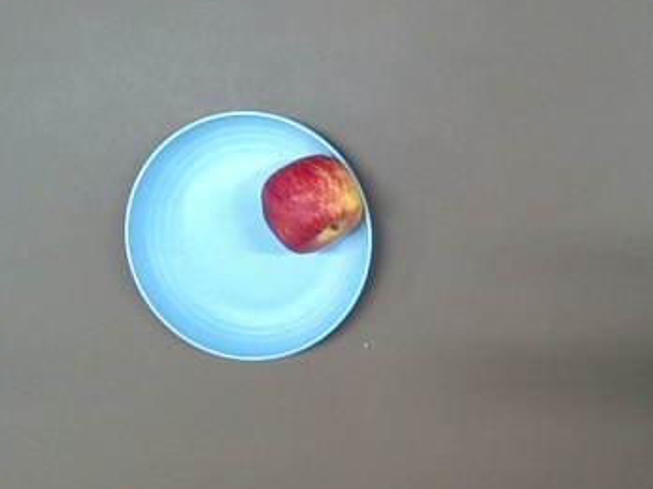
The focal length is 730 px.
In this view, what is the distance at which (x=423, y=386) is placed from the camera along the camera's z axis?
60.7 cm

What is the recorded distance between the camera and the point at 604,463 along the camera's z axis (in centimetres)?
59.0

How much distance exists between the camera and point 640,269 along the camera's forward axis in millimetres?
570

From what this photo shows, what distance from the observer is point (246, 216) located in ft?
1.998

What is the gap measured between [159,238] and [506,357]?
30.1 cm

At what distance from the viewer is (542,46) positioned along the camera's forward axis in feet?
1.849

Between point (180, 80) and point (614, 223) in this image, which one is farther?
point (180, 80)

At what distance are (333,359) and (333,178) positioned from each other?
16.4 cm

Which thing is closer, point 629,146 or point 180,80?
point 629,146

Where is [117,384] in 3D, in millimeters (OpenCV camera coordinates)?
(-178, 121, 646)

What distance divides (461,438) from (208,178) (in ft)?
0.990

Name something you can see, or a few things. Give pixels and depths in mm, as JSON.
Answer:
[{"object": "red-and-yellow apple", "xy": [314, 204], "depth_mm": 534}, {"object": "light blue plate", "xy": [208, 246], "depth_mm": 616}]

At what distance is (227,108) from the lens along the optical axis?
0.606 m

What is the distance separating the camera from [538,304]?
23.05 inches

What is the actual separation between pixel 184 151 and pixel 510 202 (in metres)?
0.263

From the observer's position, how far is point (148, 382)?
64.2 centimetres

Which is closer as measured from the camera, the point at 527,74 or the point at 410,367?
the point at 527,74

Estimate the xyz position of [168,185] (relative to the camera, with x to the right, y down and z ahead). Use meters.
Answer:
(-0.125, -0.046, 0.608)
